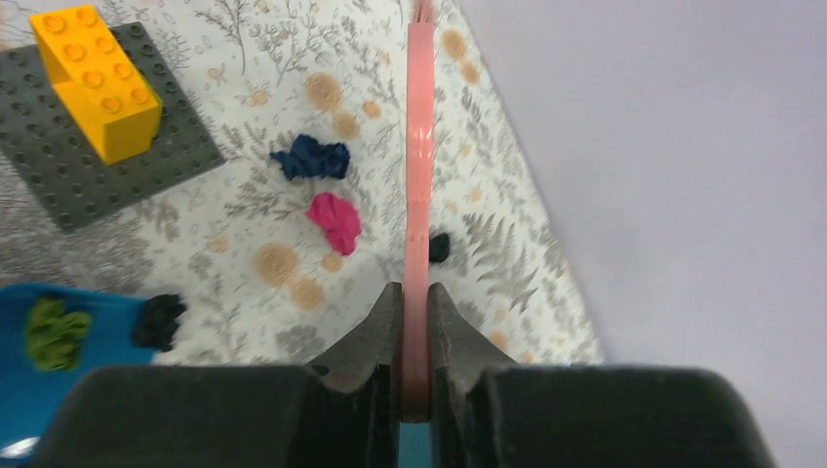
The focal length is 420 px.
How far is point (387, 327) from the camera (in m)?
0.100
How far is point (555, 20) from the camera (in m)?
0.470
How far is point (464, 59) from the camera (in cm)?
54.5
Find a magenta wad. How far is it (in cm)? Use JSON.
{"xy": [334, 219], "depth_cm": 39.9}
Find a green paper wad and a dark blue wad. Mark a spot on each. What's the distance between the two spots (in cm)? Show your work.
Green paper wad: pixel (54, 331), depth ≈ 28.2 cm
Dark blue wad: pixel (312, 158), depth ≈ 40.5 cm
Offset in the image plane ≈ 20.2 cm
Depth offset = 40.5 − 28.2 = 12.3 cm
Straight-line distance = √(offset in the image plane² + depth offset²) = √(20.2² + 12.3²) = 23.7 cm
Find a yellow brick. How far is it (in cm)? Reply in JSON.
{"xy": [93, 83], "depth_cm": 23.7}
